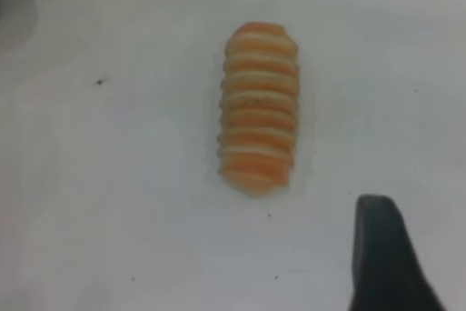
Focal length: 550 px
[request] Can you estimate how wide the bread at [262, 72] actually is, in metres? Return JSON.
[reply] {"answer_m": 0.060}
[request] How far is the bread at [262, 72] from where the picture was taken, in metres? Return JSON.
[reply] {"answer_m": 0.439}
